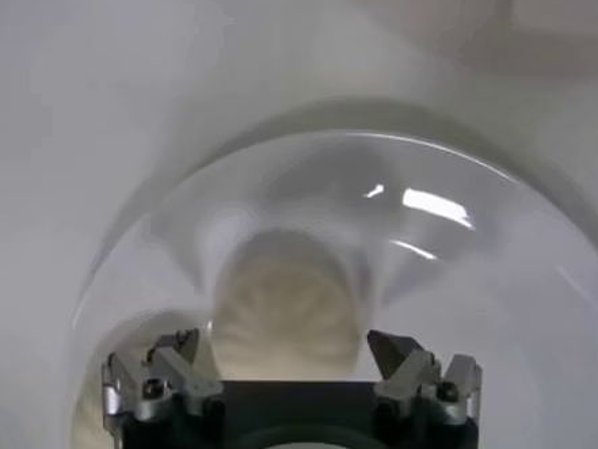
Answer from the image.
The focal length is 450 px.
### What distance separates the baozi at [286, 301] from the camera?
The baozi at [286, 301] is at a depth of 21.7 cm.

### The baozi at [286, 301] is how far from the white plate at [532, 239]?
Taking depth into account, the white plate at [532, 239] and the baozi at [286, 301] are 13.2 cm apart.

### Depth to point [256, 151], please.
The camera sees point [256, 151] at a depth of 22.7 cm.

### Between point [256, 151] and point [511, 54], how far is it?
Between point [511, 54] and point [256, 151], the distance is 15.6 cm.

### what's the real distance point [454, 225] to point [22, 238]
From point [454, 225] to point [22, 238] it is 25.1 cm.

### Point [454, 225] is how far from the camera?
Point [454, 225] appears at a camera distance of 24.3 cm.

